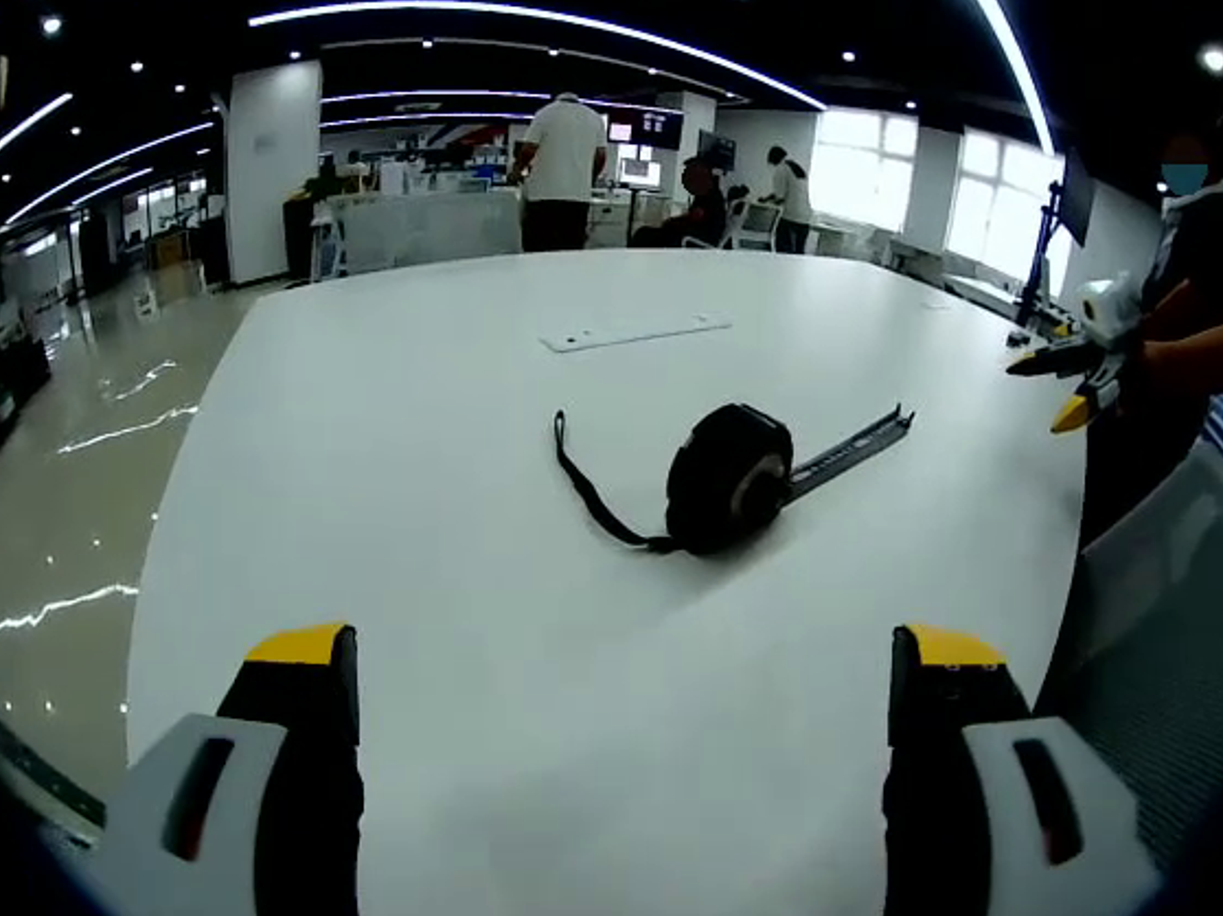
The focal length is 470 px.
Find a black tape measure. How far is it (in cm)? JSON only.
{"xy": [735, 478], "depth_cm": 26.1}
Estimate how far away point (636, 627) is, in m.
0.235
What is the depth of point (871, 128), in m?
5.045
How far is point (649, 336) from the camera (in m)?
0.628
